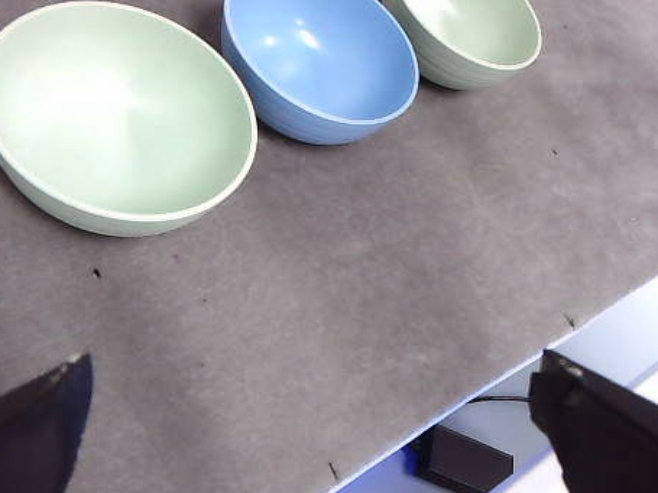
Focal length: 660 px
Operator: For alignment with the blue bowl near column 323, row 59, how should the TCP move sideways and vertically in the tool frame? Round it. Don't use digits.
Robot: Right: zero centimetres and up: three centimetres.
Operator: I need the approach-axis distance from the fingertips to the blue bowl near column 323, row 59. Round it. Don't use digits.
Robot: Forty centimetres.
